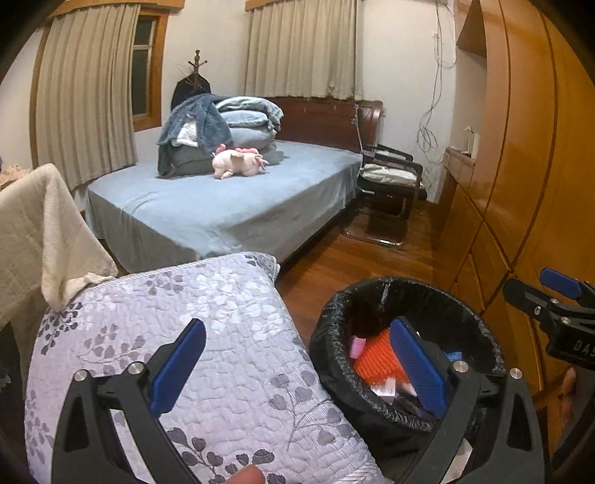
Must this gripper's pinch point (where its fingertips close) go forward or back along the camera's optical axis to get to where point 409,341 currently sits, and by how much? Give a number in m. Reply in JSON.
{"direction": "back", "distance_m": 0.043}

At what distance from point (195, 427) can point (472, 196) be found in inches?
49.31

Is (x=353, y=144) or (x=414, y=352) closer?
(x=414, y=352)

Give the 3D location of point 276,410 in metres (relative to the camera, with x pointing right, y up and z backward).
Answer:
(-0.026, -0.198, -0.237)

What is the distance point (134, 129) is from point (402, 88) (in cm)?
286.9

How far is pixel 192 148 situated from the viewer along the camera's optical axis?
46.49 inches

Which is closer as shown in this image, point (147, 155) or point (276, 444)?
point (276, 444)

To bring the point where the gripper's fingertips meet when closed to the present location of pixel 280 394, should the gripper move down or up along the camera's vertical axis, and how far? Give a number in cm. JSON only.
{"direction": "down", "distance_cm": 14.9}

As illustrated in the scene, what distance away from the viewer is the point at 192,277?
433mm

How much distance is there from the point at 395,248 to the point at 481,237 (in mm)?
873

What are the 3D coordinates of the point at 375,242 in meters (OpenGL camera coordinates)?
(0.551, 0.077, -1.555)

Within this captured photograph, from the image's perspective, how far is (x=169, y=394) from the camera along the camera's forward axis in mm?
64

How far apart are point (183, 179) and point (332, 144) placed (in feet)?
5.25

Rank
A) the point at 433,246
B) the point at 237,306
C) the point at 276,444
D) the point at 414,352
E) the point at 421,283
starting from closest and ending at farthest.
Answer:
1. the point at 414,352
2. the point at 276,444
3. the point at 237,306
4. the point at 421,283
5. the point at 433,246

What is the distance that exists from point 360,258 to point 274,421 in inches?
49.43

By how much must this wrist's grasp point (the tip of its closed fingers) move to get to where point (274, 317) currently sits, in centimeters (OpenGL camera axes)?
(-3.7, -7.0, -23.4)

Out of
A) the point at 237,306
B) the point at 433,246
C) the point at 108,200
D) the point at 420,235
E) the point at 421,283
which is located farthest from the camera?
the point at 420,235

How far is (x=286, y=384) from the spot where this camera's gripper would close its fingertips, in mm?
197

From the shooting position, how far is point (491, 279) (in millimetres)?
488

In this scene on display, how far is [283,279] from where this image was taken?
3.893 ft

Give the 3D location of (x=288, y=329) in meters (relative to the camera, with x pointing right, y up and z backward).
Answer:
(-0.014, -0.120, -0.349)

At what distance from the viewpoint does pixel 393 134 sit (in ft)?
6.27

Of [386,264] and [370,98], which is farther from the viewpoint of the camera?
[370,98]

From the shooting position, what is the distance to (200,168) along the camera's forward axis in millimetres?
1275

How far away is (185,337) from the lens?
0.287 ft

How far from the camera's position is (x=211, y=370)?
0.912ft

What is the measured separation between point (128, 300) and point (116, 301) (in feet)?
0.10
